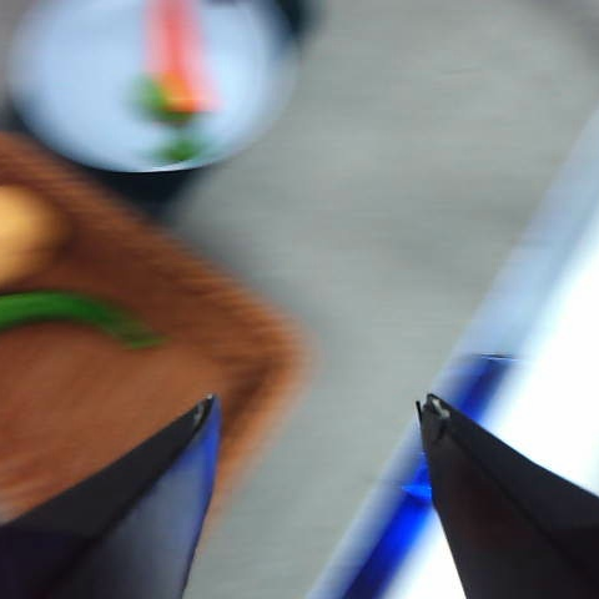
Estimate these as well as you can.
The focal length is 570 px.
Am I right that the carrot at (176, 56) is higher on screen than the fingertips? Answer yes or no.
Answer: yes
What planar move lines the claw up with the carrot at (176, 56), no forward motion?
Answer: left 4.8 inches, then up 3.8 inches
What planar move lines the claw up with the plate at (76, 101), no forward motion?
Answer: left 7.9 inches, then up 2.4 inches
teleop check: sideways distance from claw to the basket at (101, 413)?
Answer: left 6.0 inches
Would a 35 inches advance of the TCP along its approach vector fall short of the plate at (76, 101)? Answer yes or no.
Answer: no
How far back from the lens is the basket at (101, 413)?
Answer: 15.6 inches
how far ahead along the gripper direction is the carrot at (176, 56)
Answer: 16.2 inches
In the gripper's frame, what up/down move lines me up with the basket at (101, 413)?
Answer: down 5.6 inches
